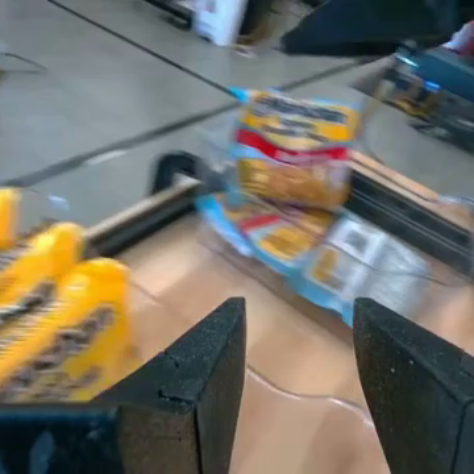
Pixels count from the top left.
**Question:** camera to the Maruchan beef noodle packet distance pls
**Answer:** Approximately 40.5cm.

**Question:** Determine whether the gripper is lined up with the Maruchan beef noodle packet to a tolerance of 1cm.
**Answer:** No.

